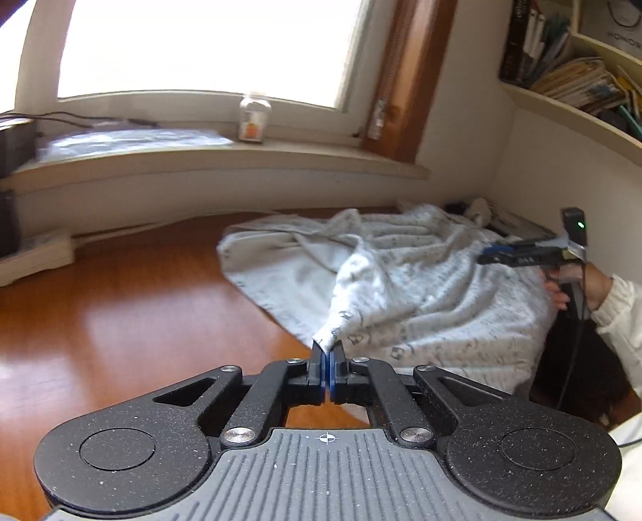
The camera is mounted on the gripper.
How far does the surface at x=319, y=85 lie from the point of view of this shot? Measure in m. Digits only.
0.550
What is the distance between the camera and the surface at x=512, y=118? Measure in m. Digits only.
0.833
What's the z-distance of the surface at x=207, y=299 from the camera? Measure in m. Digits only.
0.281
What is the distance between the camera and the surface at x=112, y=279? Measure in m. Digits only.
0.263
